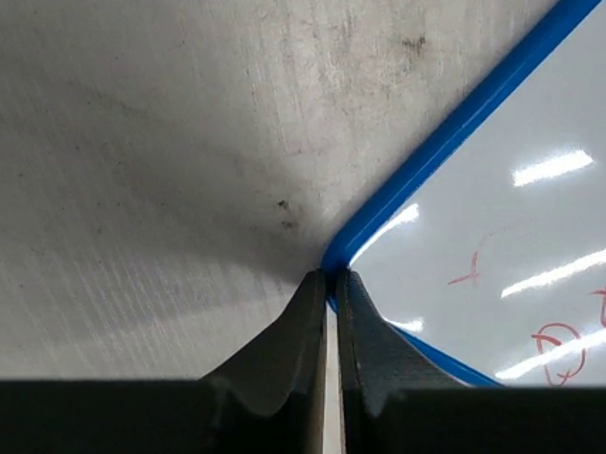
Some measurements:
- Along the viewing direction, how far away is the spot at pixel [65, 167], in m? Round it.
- Looks like 0.11 m.
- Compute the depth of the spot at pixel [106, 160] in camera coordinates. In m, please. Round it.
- Estimated at 0.12 m.
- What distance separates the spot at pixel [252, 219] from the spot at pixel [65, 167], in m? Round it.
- Estimated: 0.04 m.
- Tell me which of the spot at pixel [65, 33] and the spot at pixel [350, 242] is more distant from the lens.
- I think the spot at pixel [350, 242].
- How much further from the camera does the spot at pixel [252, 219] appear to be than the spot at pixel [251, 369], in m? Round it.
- Around 0.05 m deeper.
